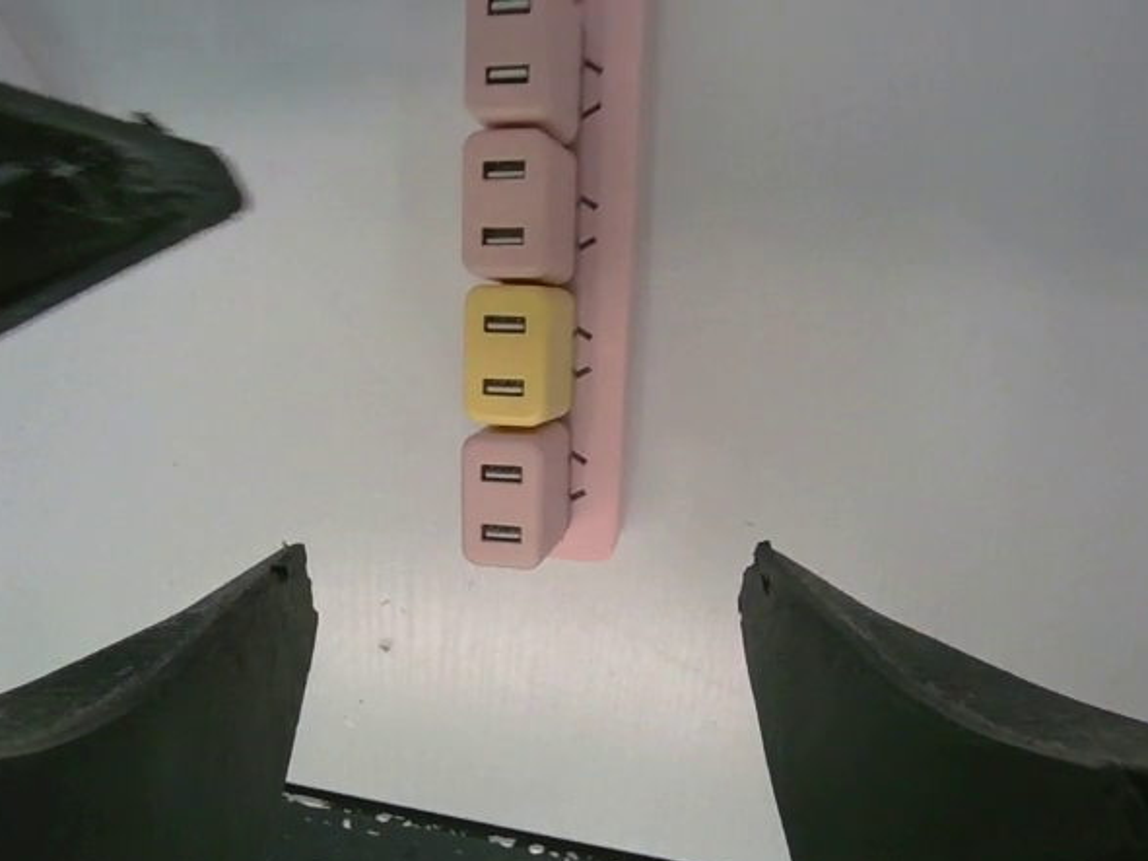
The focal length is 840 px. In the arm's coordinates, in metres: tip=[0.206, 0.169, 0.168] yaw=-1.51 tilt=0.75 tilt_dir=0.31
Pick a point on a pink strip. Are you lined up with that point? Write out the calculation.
Pink strip: at (601, 504)
Where the gripper would land if it went straight down: (630, 442)
Gap right in the picture ~ -0.007 m
Gap up in the picture ~ -0.020 m
Picture right, in the arm's axes = (cos(yaw), sin(yaw)) = (cos(-1.51), sin(-1.51)) = (0.061, -0.998)
Picture up, in the arm's axes = (-sin(yaw), cos(yaw)) = (0.998, 0.061)
Move = gap right * picture right + gap up * picture up = -0.007 * (0.061, -0.998) + (-0.020) * (0.998, 0.061) = (-0.020, 0.006) m
Target = tip + move = (0.206, 0.169) + (-0.020, 0.006) = (0.186, 0.175) m
Distance to move = sqrt((-0.020)**2 + 0.006**2) = 0.021 m
Lined up (within 0.02 m)? 0.021 >= 0.02, so no
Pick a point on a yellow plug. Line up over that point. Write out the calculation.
Yellow plug: at (521, 315)
Where the gripper would land if it went straight down: (630, 442)
Gap right in the picture ~ -0.024 m
Gap up in the picture ~ 0.044 m
Picture right, in the arm's axes = (cos(yaw), sin(yaw)) = (cos(-1.51), sin(-1.51)) = (0.061, -0.998)
Picture up, in the arm's axes = (-sin(yaw), cos(yaw)) = (0.998, 0.061)
Move = gap right * picture right + gap up * picture up = -0.024 * (0.061, -0.998) + 0.044 * (0.998, 0.061) = (0.042, 0.027) m
Target = tip + move = (0.206, 0.169) + (0.042, 0.027) = (0.248, 0.196) m
Distance to move = sqrt(0.042**2 + 0.027**2) = 0.050 m
Lined up to begin with (within 0.02 m)? 0.050 >= 0.02, so no
